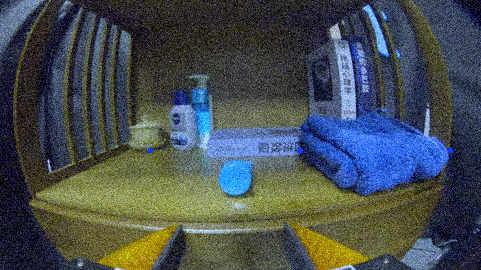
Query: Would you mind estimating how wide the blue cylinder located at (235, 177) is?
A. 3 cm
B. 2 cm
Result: A.
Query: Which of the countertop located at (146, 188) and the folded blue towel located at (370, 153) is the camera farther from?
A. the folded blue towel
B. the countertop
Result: B.
